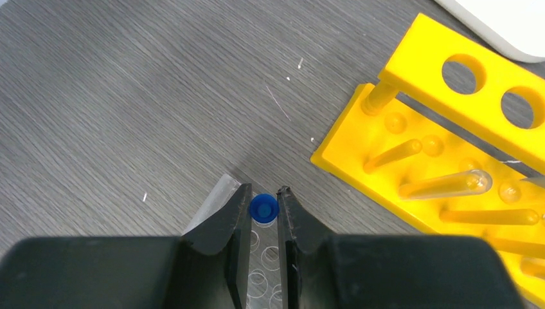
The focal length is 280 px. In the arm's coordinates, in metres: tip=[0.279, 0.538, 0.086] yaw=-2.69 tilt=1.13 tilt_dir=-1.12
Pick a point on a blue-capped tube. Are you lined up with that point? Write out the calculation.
Blue-capped tube: pixel (263, 207)
Spot straight below the gripper: (265, 203)
Gap right in the picture ≈ 0.000 m
Gap up in the picture ≈ -0.011 m
Picture right, in the arm's axes = (cos(yaw), sin(yaw)) = (cos(-2.69), sin(-2.69)) = (-0.900, -0.436)
Picture up, in the arm's axes = (-sin(yaw), cos(yaw)) = (0.436, -0.900)
Move = gap right · picture right + gap up · picture up = 0.000 · (-0.900, -0.436) + (-0.011) · (0.436, -0.900) = (-0.005, 0.010) m
New position = tip + move = (0.279, 0.538) + (-0.005, 0.010) = (0.274, 0.548) m
Length of the move = √((-0.005)² + 0.010²) = 0.011 m
Lined up (within 0.02 m)? 0.011 < 0.02, so yes
